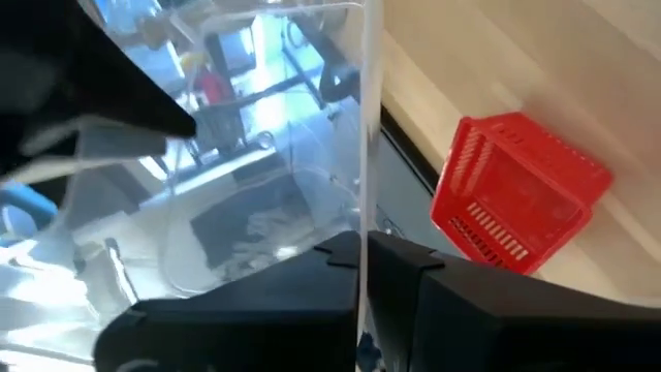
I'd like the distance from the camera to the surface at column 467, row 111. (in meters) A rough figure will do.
about 0.34 m
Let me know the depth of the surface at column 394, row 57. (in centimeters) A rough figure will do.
about 41 cm
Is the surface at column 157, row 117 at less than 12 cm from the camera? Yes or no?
no
